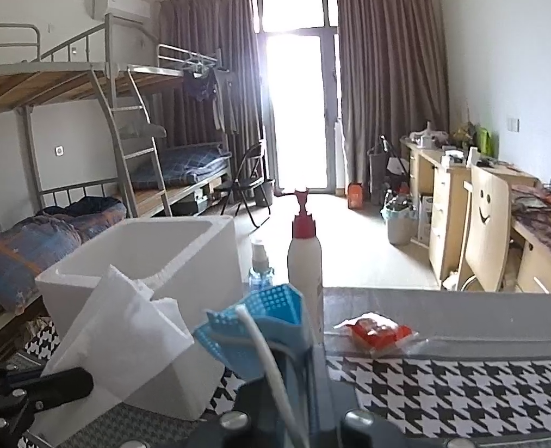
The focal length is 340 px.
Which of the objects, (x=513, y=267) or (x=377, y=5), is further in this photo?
(x=377, y=5)

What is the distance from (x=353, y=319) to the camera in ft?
1.227

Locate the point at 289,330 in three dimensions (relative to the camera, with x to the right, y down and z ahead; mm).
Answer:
(4, 33, 100)

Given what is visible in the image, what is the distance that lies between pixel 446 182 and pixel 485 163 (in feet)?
1.081

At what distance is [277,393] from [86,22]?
3344mm

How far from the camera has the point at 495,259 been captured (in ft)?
2.783

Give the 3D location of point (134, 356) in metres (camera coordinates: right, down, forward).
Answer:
(-0.072, 0.064, 0.147)

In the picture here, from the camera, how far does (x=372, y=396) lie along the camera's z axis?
0.917ft

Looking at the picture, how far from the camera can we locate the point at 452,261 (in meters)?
1.564

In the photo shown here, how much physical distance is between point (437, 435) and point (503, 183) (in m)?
0.780

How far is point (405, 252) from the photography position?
216.7cm

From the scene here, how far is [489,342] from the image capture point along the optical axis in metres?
0.322

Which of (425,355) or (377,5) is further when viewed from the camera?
(377,5)

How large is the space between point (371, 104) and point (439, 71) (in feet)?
2.640

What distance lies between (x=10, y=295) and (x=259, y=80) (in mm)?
2992

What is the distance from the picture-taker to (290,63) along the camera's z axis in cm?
329.1

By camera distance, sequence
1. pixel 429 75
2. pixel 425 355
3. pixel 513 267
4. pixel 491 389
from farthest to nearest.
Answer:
pixel 429 75 > pixel 513 267 > pixel 425 355 > pixel 491 389

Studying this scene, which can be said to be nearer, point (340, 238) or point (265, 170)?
point (340, 238)

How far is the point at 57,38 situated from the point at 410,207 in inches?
121.06

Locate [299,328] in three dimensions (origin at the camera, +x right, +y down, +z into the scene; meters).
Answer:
(0.008, 0.033, 0.101)

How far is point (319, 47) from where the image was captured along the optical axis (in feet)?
10.397

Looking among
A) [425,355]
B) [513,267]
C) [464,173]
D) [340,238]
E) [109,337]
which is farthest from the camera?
[340,238]

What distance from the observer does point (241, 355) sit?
0.348ft
